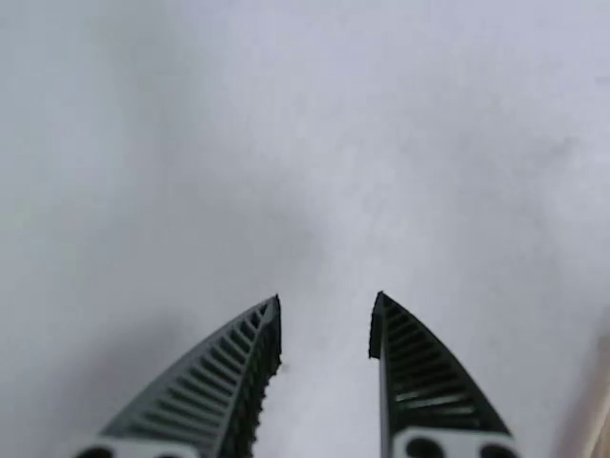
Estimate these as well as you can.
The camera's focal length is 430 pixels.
### Report the depth value at the table at (287,114).
(a) 6 centimeters
(b) 10 centimeters
(c) 16 centimeters
c

### I'd like the distance from the camera to pixel (469,56).
(a) 30 centimeters
(b) 16 centimeters
b

### Depth to pixel (99,198), please.
(a) 17 centimeters
(b) 29 centimeters
a

### What's the distance to pixel (242,53) from the camera position?
(a) 8 centimeters
(b) 17 centimeters
(c) 34 centimeters
b

### If you measured straight from pixel (416,51) to the table at (287,114) with a ruler, what would you get?
(a) 3 centimeters
(b) 1 centimeter
(c) 5 centimeters
c

